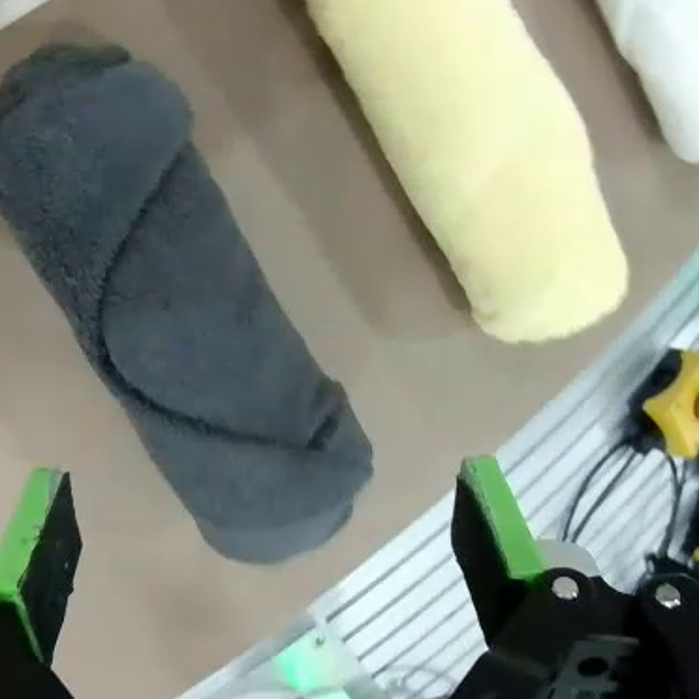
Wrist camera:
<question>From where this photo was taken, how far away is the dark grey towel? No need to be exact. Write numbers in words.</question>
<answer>Twenty-two centimetres.</answer>
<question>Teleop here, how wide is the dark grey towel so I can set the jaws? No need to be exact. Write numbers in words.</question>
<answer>Seven centimetres.</answer>
